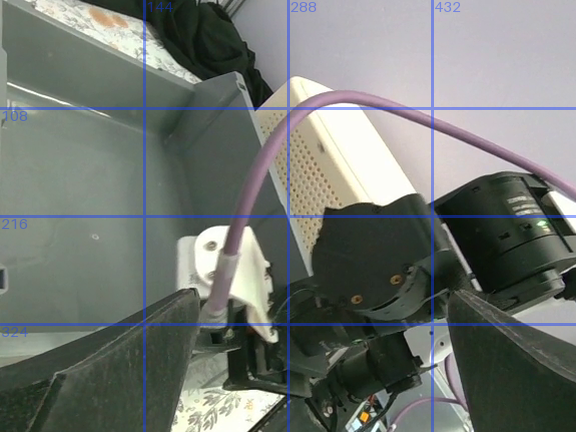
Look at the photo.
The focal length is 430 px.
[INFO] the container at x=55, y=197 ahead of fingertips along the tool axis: 10.1 in.
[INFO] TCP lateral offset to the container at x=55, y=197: 11.9 in left.
